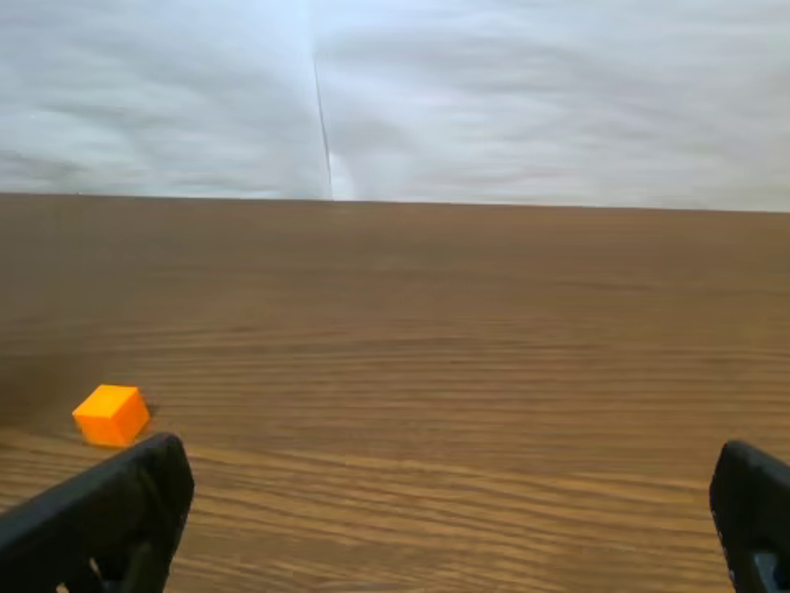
How far across, left or right, is the small orange cube from the jaws? Reply in plain English. Answer: Looks like 20.4 cm to the left.
How far forward, along the gripper's axis, is the small orange cube from the tips of the jaws? Reply in plain English. Answer: 17.2 cm in the pointing direction.
